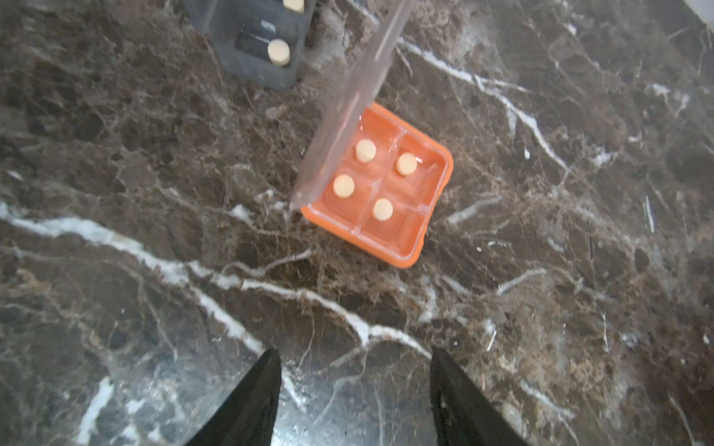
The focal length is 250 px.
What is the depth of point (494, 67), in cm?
17.1
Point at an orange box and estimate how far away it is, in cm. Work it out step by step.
Pixel: (392, 239)
Edges: (352, 243), (423, 133)
Apparent size = sqrt((423 - 352)**2 + (243 - 133)**2) = 131 px
Actual size ~ 6.8 cm
Distance from the camera = focal length * actual size / apparent size = 250 * 6.8 / 131 = 13.0 cm
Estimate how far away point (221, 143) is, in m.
0.129
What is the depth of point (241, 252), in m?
0.127
